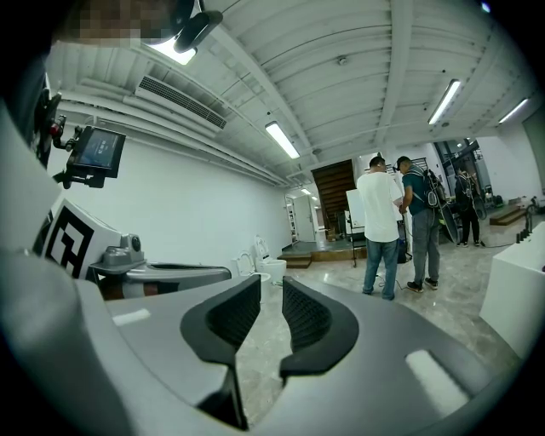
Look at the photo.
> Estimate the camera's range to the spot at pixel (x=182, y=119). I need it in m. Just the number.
1.19
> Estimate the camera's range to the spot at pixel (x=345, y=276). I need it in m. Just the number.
2.07
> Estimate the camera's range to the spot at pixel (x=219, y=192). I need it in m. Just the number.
2.32
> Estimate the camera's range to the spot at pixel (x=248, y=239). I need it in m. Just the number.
2.81
